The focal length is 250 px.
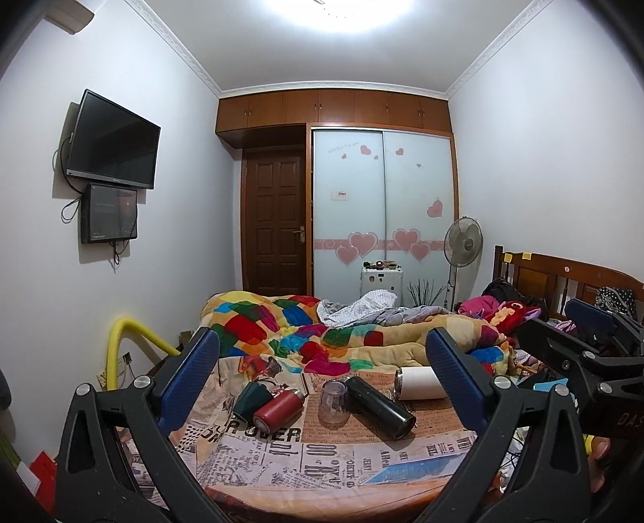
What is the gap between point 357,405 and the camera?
1.569 ft

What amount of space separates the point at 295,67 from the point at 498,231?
7.602ft

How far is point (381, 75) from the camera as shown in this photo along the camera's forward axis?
6.344 feet

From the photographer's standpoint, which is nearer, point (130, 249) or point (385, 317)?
point (385, 317)

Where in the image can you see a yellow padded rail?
(114,349)

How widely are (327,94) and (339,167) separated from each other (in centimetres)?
84.4

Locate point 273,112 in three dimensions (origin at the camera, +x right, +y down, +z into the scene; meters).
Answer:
(-0.514, -1.527, 2.224)

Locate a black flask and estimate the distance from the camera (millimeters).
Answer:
(380, 406), 433 millimeters

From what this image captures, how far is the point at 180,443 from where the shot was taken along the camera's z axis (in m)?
0.399

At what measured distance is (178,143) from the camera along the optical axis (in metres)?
1.611

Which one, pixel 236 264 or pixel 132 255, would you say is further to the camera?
pixel 236 264

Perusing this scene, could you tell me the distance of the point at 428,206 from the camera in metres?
2.309

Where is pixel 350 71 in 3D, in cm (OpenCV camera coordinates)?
(27.3, -183.9, 189.5)

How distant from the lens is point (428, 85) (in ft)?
6.487

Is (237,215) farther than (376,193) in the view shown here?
Yes

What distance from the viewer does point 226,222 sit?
9.110ft

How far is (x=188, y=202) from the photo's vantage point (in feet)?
6.198

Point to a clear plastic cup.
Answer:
(333,407)

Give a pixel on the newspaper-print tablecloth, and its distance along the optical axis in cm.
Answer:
[282, 459], 35.2 cm

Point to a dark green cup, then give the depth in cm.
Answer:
(246, 396), 46.4 cm

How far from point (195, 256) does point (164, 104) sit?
1360mm

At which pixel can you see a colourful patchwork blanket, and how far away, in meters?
(322, 334), 1.064 meters

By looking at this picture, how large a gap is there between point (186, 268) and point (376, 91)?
2.552 meters
